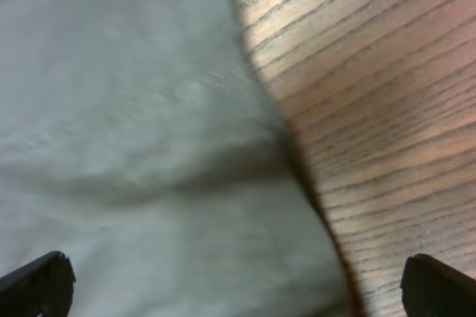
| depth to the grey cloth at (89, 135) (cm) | 21.3 |
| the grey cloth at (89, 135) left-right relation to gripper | left |
